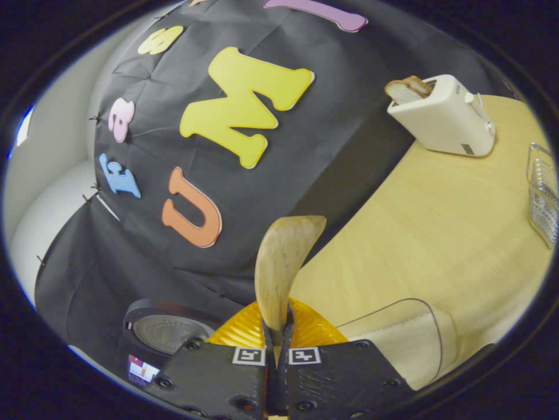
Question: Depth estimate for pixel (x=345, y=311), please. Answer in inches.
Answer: 14.3 in

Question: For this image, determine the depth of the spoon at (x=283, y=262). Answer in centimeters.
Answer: 9.5 cm

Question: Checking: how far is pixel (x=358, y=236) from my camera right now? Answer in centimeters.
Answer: 50.5 cm

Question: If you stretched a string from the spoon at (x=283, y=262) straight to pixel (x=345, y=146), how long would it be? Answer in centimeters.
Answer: 46.9 cm

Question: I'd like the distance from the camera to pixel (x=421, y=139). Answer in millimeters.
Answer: 336 mm

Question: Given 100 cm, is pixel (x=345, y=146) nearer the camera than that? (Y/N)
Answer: Y

